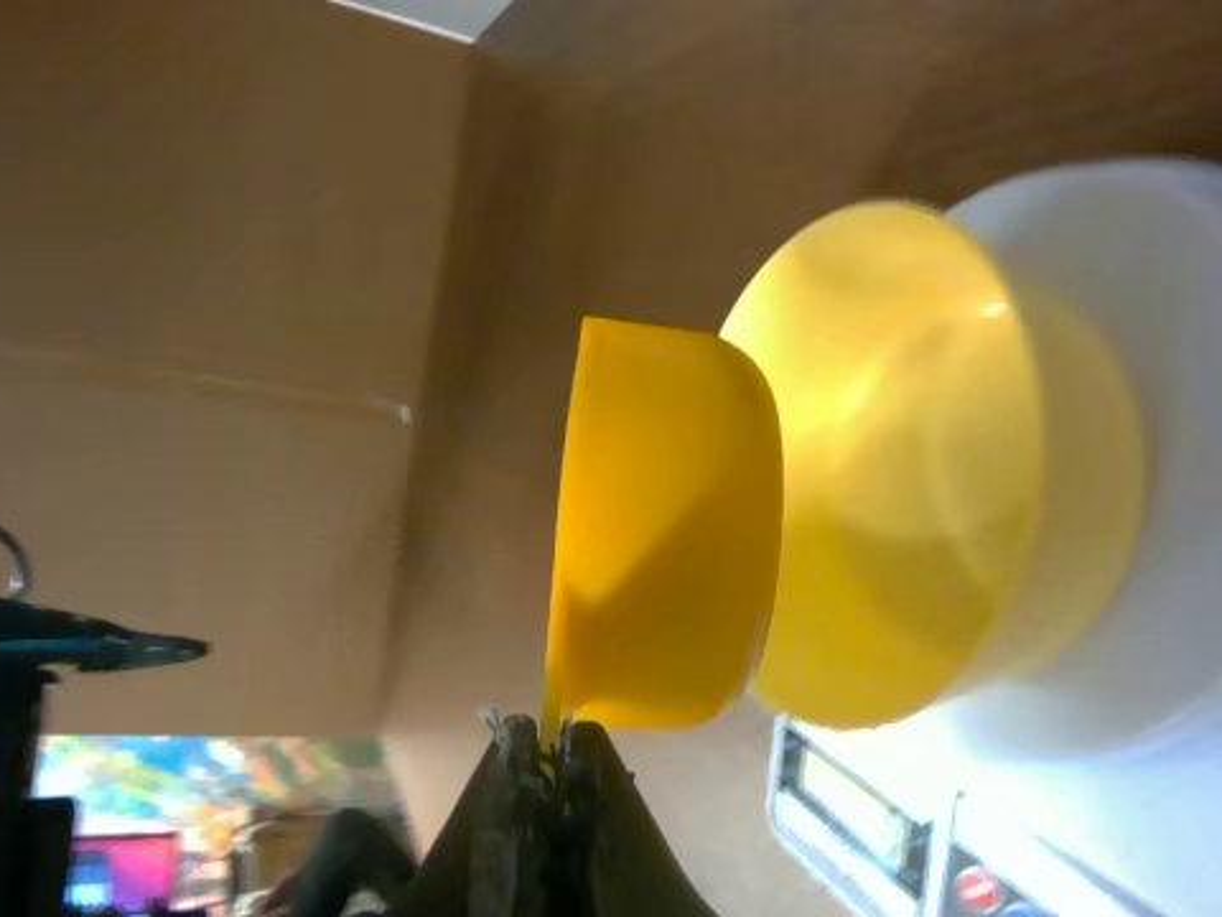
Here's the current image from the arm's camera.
Would you mind estimating how wide the yellow scoop at pixel (668, 480) is in mm? No need to be exact. -> 30 millimeters
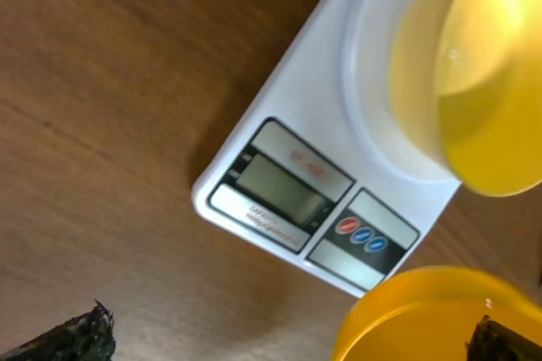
Would you mind estimating how wide the display is in mm? No need to be exact. -> 18 millimeters
